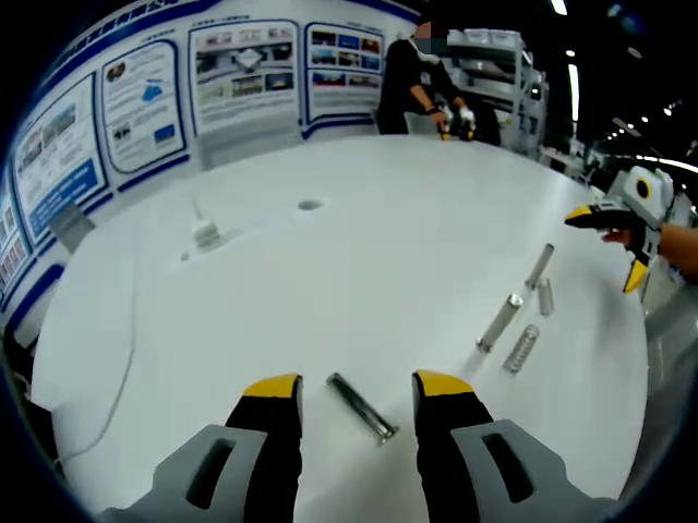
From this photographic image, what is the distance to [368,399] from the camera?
14.0 cm

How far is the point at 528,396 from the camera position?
0.123m

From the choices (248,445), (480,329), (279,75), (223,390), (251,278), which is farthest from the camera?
(279,75)

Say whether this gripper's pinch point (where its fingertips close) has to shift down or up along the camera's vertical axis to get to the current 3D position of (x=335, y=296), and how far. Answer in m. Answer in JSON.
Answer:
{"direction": "up", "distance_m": 0.030}

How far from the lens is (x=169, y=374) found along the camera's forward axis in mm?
138

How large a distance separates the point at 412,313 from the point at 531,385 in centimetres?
13.0

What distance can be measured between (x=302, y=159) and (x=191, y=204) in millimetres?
357

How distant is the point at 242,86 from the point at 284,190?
1681 mm

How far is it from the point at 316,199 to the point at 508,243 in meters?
0.321

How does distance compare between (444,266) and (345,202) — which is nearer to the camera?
(444,266)

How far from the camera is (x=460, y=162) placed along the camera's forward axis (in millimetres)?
659

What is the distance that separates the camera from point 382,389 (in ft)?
0.478

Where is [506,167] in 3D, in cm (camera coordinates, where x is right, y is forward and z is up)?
(61.7, 71.9, 39.9)

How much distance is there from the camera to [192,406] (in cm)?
12.2

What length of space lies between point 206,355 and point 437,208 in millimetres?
380

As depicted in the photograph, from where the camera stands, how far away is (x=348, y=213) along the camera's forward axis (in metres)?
0.345

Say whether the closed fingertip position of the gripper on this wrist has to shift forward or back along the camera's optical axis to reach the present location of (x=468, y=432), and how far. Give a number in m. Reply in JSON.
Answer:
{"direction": "back", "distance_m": 0.061}

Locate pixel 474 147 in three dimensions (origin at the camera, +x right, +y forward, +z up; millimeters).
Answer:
(659, 1008, 643)

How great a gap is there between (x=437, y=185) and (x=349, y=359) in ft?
1.373

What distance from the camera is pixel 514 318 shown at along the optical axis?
185 millimetres

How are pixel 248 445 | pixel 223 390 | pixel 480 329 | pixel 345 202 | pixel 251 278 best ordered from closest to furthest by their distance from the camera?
pixel 248 445 → pixel 223 390 → pixel 480 329 → pixel 251 278 → pixel 345 202

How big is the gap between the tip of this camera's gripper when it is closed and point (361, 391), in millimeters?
41

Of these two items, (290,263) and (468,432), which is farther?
(290,263)

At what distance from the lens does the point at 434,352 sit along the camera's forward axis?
16.7 centimetres

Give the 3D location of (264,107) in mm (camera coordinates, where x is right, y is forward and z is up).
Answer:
(-735, 1494, 1326)

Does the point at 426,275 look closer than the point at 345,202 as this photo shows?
Yes

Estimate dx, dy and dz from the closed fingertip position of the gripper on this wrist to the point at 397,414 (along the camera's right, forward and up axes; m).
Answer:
(0.026, 0.015, -0.041)
